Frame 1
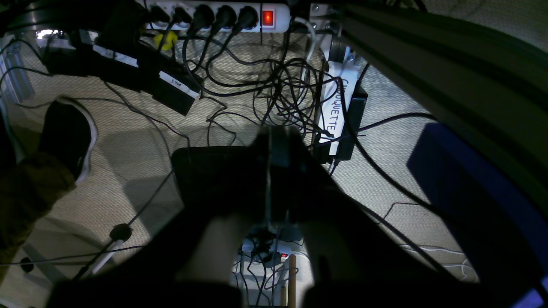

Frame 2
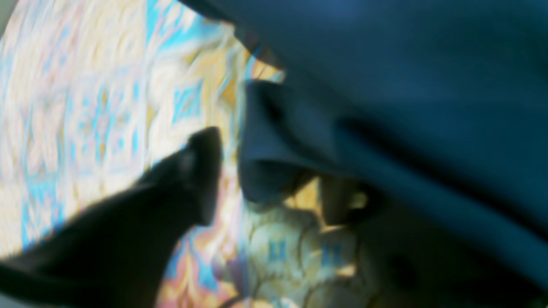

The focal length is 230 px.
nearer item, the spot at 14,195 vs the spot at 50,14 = The spot at 14,195.
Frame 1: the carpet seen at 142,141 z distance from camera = 71 centimetres.
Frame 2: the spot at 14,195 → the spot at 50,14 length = 22 centimetres.
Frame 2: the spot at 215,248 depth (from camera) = 14 centimetres.
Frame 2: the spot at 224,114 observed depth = 15 centimetres.
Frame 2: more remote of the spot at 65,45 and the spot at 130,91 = The spot at 65,45.
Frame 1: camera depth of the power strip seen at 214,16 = 41 centimetres.
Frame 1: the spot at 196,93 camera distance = 58 centimetres.
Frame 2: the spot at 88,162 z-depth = 20 centimetres.
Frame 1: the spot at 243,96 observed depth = 62 centimetres.
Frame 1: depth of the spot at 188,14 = 41 centimetres.
